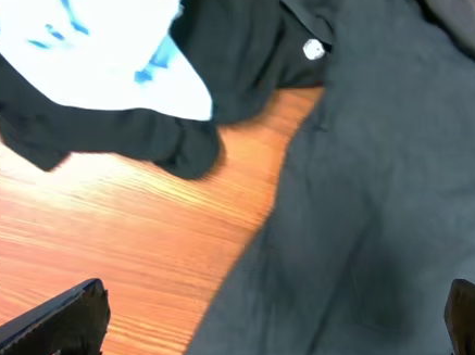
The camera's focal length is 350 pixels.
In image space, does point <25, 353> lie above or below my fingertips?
below
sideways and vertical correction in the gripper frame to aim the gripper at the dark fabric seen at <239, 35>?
left 3.5 cm, up 4.4 cm
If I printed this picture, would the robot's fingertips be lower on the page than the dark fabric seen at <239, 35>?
yes
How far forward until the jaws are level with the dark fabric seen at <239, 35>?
26.4 cm
